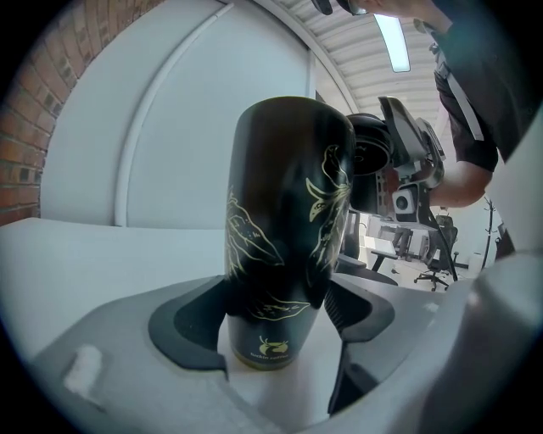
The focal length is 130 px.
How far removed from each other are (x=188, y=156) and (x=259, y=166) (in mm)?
520

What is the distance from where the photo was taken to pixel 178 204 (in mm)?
427

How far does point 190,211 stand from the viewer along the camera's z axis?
0.460 meters

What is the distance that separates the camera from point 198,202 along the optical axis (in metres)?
0.478

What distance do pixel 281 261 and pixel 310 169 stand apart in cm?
5.1

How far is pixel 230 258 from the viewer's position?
8.1 centimetres

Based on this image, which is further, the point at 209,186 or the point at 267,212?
the point at 209,186

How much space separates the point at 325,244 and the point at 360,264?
861mm

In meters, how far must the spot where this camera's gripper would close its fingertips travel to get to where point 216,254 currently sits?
0.240

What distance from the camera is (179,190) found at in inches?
16.61

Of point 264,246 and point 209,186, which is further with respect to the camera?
point 209,186

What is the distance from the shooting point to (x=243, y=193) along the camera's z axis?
0.229 ft

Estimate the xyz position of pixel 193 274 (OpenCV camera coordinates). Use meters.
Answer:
(-0.140, 0.106, 0.194)

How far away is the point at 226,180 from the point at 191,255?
38.1 cm

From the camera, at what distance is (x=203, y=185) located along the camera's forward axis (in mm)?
480

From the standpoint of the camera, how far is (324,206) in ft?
0.214

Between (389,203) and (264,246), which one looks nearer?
(264,246)

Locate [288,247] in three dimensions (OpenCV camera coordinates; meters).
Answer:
(0.008, 0.017, 0.066)

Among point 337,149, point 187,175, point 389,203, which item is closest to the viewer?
point 337,149

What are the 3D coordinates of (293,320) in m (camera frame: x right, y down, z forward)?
(0.016, 0.078, 0.077)

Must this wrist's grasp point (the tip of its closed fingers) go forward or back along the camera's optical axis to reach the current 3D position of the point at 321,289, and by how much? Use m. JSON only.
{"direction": "back", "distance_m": 0.029}

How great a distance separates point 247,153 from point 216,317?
125mm

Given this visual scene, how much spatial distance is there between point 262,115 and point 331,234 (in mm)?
79

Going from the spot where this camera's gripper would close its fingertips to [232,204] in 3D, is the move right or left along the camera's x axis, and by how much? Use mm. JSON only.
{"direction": "left", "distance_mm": 32}

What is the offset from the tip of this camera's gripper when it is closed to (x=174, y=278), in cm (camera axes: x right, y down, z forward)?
(-16.9, 5.2, 5.8)

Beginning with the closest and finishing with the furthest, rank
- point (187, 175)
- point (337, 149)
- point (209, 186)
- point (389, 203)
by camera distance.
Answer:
point (337, 149), point (389, 203), point (187, 175), point (209, 186)

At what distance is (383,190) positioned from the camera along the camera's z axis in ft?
0.488
